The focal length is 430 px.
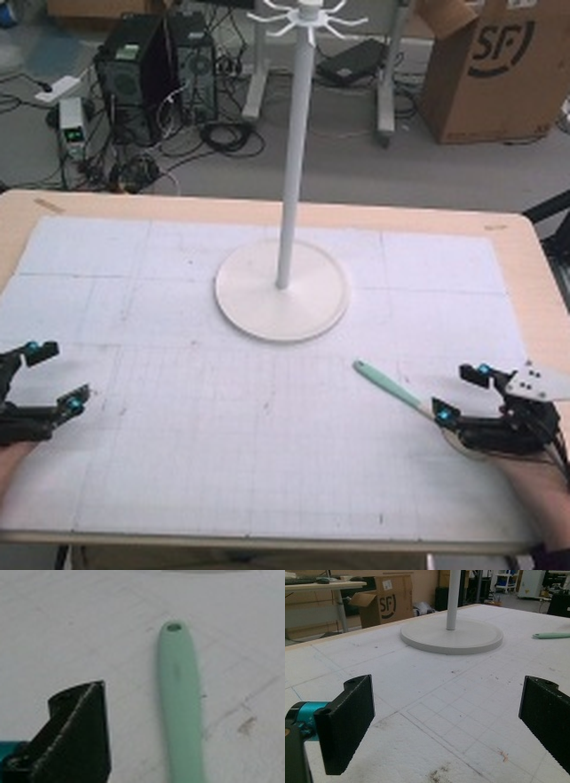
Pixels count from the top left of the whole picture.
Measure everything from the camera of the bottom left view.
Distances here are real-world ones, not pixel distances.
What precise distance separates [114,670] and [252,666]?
0.063 meters

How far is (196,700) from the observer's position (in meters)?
0.181

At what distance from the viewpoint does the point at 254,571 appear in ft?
0.868

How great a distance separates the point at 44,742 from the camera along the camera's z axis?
78mm

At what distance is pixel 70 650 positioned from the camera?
220 mm

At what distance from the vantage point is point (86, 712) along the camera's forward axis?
0.301 feet

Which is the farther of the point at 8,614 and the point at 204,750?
the point at 8,614

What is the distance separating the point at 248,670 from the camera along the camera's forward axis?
0.639ft

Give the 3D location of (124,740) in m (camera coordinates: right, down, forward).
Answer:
(-0.006, 0.025, 0.170)

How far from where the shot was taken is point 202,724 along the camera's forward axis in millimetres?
173

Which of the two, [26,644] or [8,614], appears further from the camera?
[8,614]

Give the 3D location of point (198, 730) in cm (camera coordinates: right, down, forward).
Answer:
(2.2, 2.1, 16.8)

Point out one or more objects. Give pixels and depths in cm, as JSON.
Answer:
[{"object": "spoon", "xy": [184, 744], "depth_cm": 16.2}]

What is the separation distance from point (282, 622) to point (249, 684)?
0.168ft

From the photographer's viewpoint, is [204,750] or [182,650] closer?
[204,750]

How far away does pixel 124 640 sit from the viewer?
0.726ft

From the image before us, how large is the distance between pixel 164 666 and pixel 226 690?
0.100 feet
